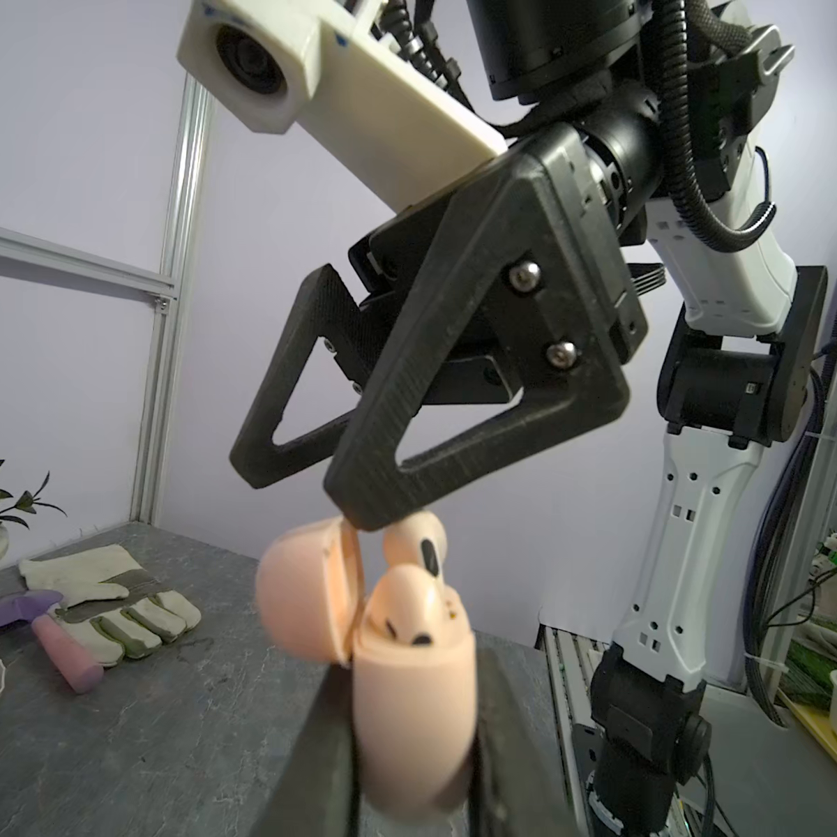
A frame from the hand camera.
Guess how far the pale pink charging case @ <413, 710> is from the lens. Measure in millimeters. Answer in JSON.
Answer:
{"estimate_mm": 69}
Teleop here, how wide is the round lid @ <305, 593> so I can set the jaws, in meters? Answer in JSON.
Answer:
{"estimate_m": 0.019}
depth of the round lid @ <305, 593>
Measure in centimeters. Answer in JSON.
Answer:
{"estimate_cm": 8.0}
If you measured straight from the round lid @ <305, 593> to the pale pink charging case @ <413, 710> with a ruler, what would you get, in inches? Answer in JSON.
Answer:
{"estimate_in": 1.0}
